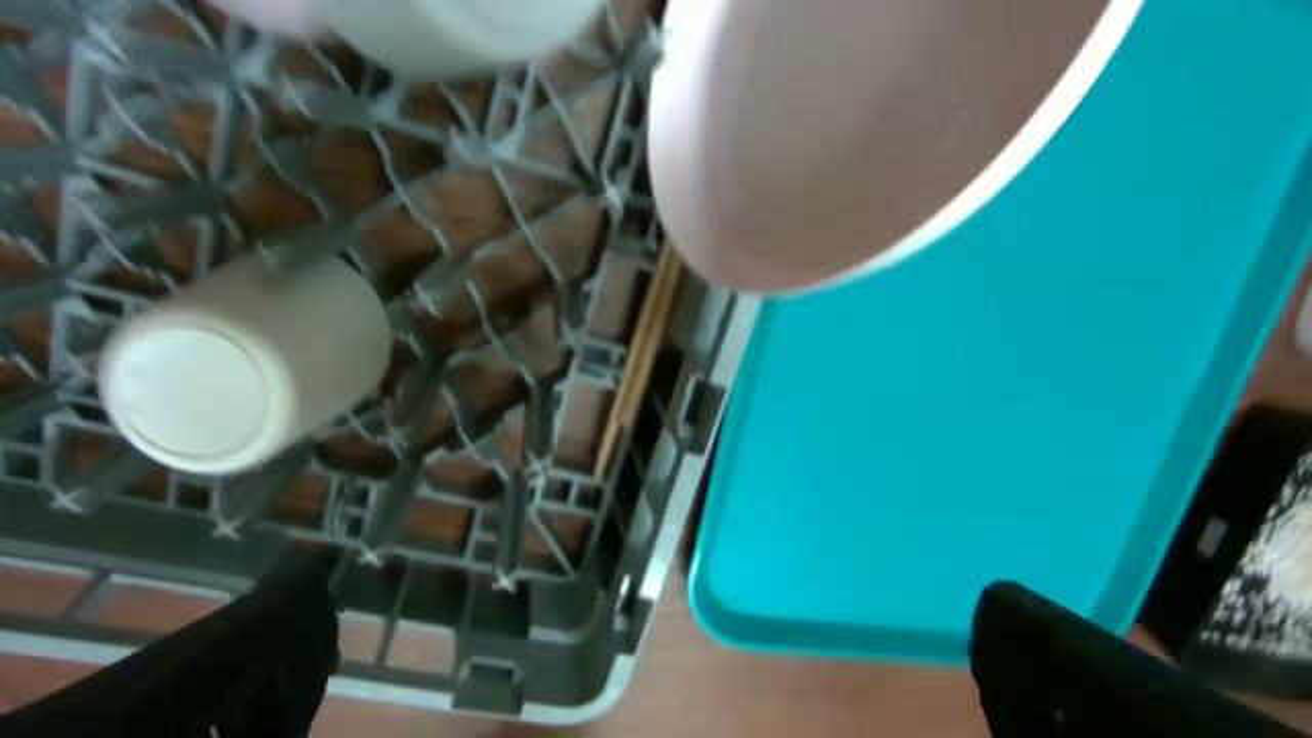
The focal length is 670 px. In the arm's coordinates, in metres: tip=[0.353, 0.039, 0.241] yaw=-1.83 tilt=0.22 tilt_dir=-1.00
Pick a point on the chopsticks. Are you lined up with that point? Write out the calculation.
Chopsticks: at (640, 359)
Where the gripper would land: (583, 297)
Gap right in the image ~ 0.026 m
Gap up in the image ~ -0.028 m
Image right, in the arm's axes = (cos(yaw), sin(yaw)) = (cos(-1.83), sin(-1.83)) = (-0.256, -0.967)
Image up, in the arm's axes = (-sin(yaw), cos(yaw)) = (0.967, -0.256)
Move = gap right * image right + gap up * image up = 0.026 * (-0.256, -0.967) + (-0.028) * (0.967, -0.256) = (-0.034, -0.018) m
New position = tip + move = (0.353, 0.039) + (-0.034, -0.018) = (0.319, 0.021) m
Distance to move = sqrt((-0.034)**2 + (-0.018)**2) = 0.038 m
Lined up (within 0.02 m)? 0.038 >= 0.02, so no
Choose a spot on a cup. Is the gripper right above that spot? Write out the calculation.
Cup: at (236, 380)
Where the gripper would land: (583, 297)
Gap right in the image ~ -0.112 m
Gap up in the image ~ -0.005 m
Image right, in the arm's axes = (cos(yaw), sin(yaw)) = (cos(-1.83), sin(-1.83)) = (-0.256, -0.967)
Image up, in the arm's axes = (-sin(yaw), cos(yaw)) = (0.967, -0.256)
Move = gap right * image right + gap up * image up = -0.112 * (-0.256, -0.967) + (-0.005) * (0.967, -0.256) = (0.024, 0.110) m
New position = tip + move = (0.353, 0.039) + (0.024, 0.110) = (0.377, 0.149) m
Distance to move = sqrt(0.024**2 + 0.110**2) = 0.113 m
Lined up (within 0.02 m)? 0.113 >= 0.02, so no
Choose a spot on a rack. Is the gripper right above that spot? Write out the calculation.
Rack: at (556, 607)
Where the gripper would land: (583, 297)
Gap right in the image ~ -0.017 m
Gap up in the image ~ -0.157 m
Image right, in the arm's axes = (cos(yaw), sin(yaw)) = (cos(-1.83), sin(-1.83)) = (-0.256, -0.967)
Image up, in the arm's axes = (-sin(yaw), cos(yaw)) = (0.967, -0.256)
Move = gap right * image right + gap up * image up = -0.017 * (-0.256, -0.967) + (-0.157) * (0.967, -0.256) = (-0.147, 0.057) m
New position = tip + move = (0.353, 0.039) + (-0.147, 0.057) = (0.206, 0.096) m
Distance to move = sqrt((-0.147)**2 + 0.057**2) = 0.158 m
Lined up (within 0.02 m)? 0.158 >= 0.02, so no
